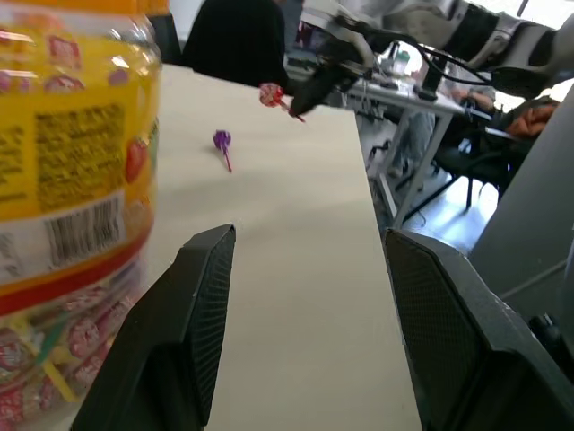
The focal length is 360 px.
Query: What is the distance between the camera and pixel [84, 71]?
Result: Depth: 9.3cm.
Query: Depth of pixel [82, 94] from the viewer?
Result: 9.4cm.
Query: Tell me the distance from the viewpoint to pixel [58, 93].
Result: Somewhere near 8.9cm.
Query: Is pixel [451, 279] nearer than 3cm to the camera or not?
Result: No.
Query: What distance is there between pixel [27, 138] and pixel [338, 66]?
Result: Around 32.9cm.
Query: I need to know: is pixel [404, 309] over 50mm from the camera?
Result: Yes.
